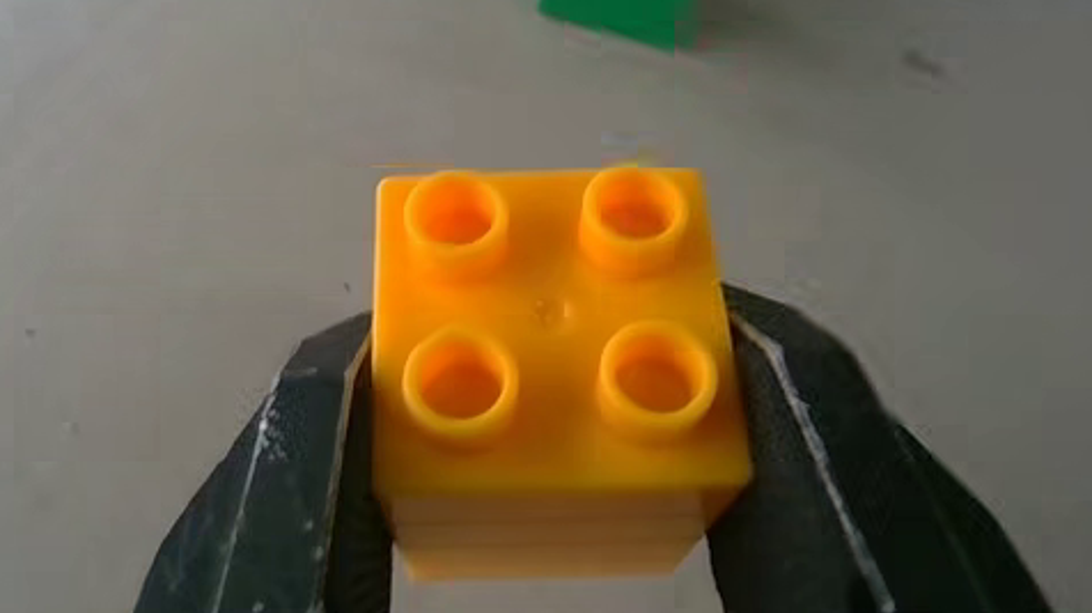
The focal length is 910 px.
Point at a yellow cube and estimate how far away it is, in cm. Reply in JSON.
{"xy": [551, 363], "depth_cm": 8.3}
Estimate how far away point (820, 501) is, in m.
0.07
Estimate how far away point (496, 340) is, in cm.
8.1
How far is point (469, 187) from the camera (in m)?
0.09
